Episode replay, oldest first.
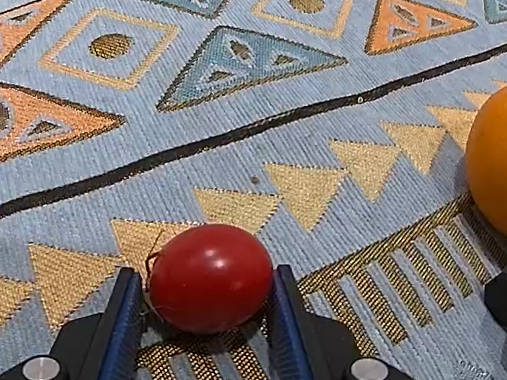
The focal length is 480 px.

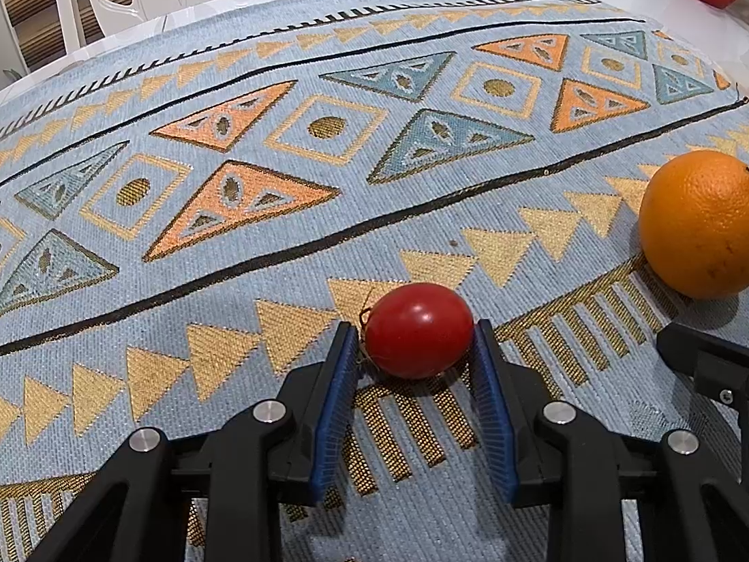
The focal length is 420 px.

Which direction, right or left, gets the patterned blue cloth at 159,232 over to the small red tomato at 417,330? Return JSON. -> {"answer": "right"}
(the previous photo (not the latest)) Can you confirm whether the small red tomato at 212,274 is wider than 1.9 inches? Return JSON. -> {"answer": false}
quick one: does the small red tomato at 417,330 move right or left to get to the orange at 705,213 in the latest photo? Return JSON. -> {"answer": "right"}
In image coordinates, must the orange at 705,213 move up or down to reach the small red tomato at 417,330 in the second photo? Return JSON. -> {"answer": "down"}
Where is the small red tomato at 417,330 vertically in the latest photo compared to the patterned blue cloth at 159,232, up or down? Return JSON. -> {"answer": "down"}
